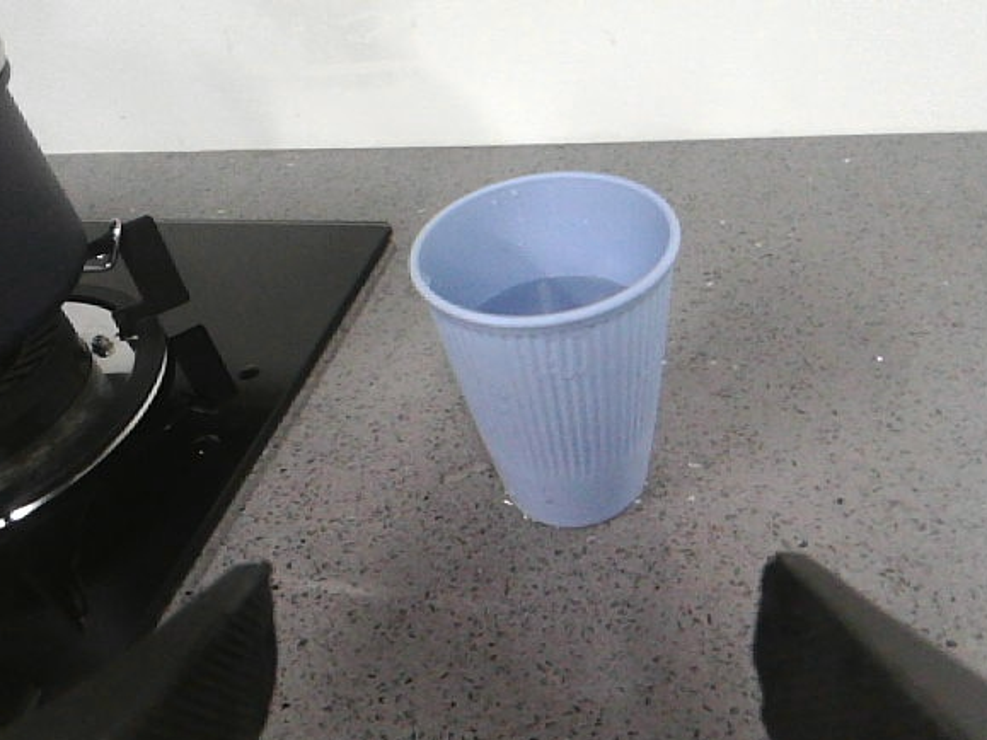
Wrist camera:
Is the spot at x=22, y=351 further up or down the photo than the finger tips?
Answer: Up.
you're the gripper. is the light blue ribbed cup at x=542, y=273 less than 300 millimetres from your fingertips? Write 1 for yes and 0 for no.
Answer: 1
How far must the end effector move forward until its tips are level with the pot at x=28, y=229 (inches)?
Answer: 8.9 inches.
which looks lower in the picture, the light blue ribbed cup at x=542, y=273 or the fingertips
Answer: The fingertips.
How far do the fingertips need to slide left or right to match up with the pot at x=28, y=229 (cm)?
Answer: 18.7 centimetres left.
